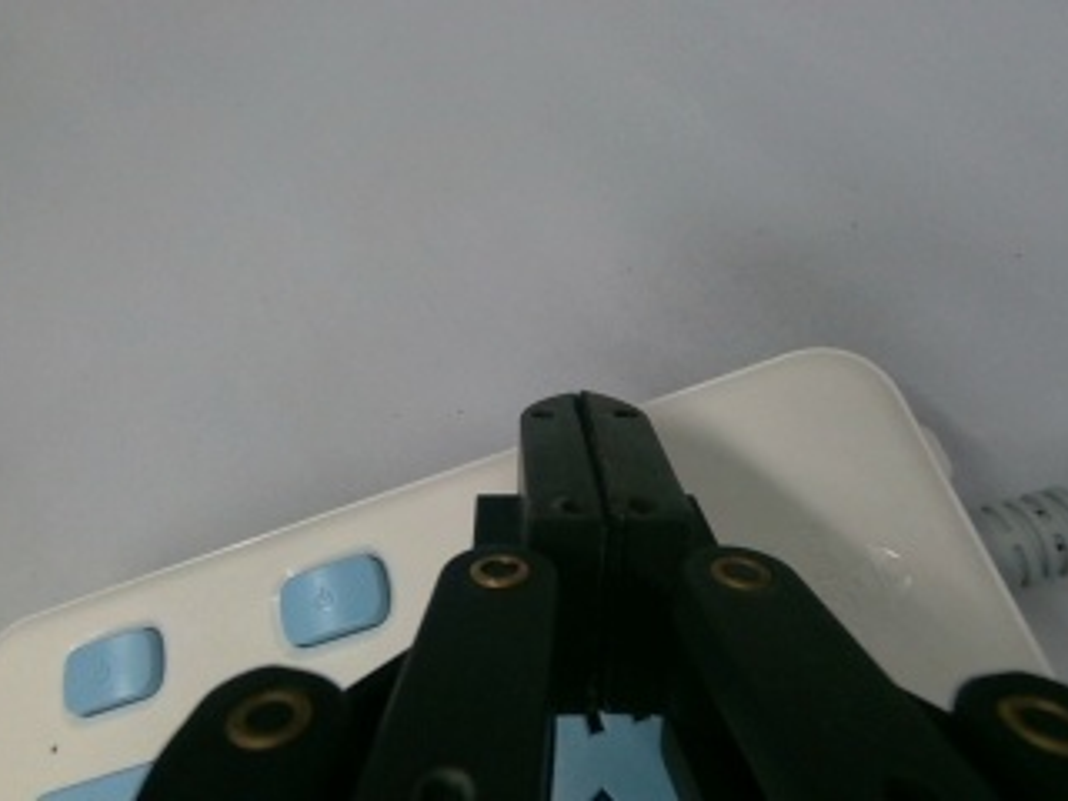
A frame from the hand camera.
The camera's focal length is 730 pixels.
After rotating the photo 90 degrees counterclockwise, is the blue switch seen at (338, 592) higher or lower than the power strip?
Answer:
lower
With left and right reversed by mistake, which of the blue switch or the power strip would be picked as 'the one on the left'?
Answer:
the power strip
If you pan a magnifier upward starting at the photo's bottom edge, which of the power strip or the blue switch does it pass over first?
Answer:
the blue switch
